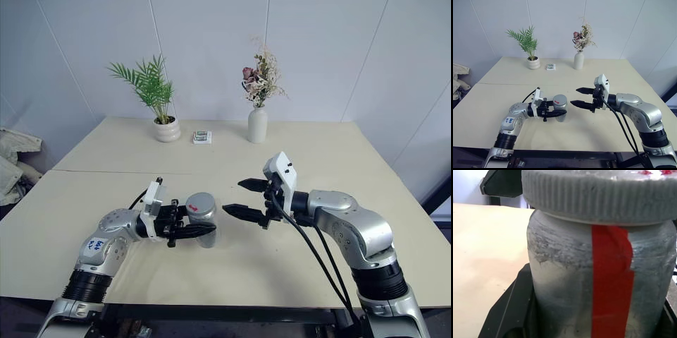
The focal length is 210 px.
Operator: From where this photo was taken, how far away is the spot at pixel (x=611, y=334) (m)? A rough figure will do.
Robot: 0.06
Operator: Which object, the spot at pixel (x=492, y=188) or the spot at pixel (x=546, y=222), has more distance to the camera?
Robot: spot at pixel (x=492, y=188)
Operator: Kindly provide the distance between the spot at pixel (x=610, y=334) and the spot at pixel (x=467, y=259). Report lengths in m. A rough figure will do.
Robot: 0.34
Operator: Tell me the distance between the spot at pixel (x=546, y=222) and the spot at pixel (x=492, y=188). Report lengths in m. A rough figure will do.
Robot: 0.08
